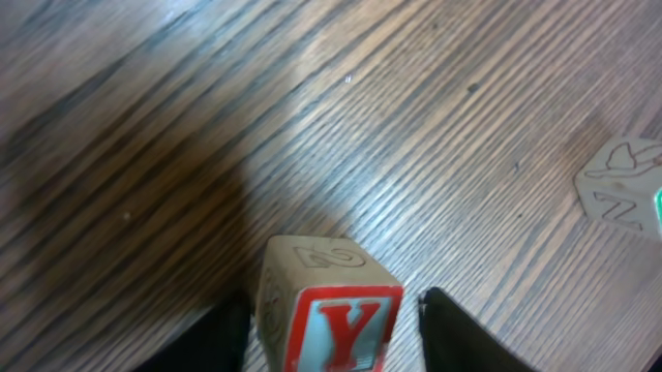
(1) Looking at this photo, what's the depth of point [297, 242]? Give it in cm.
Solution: 10.0 centimetres
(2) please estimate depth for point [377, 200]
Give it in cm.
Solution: 11.3 centimetres
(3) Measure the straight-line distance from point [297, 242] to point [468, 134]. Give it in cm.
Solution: 7.2 centimetres
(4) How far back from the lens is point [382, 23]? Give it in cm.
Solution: 9.7 centimetres
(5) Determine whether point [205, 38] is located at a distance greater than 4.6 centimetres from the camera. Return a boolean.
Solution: True
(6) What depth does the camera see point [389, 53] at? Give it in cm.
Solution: 10.1 centimetres
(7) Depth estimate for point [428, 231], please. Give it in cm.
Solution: 12.6 centimetres
